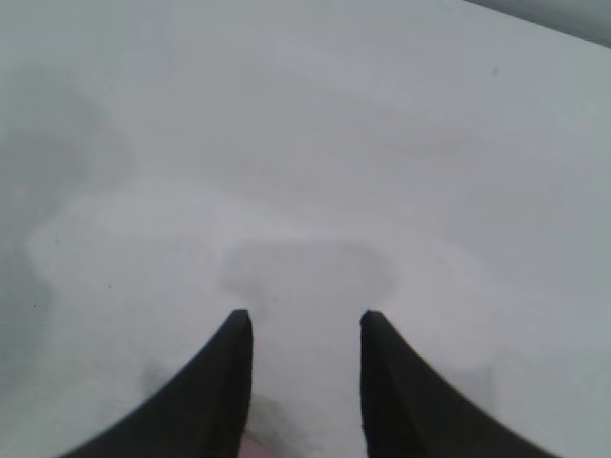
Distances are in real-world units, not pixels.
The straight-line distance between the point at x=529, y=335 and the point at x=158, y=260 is 18.9 cm.
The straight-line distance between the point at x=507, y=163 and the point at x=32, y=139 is 25.9 cm.
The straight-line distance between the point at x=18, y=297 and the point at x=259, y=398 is 13.2 cm.
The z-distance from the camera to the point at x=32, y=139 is 27.2 cm.
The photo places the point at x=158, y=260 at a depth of 25.3 cm.
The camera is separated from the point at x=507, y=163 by 26.5 cm.
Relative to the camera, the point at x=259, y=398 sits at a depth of 23.2 cm.
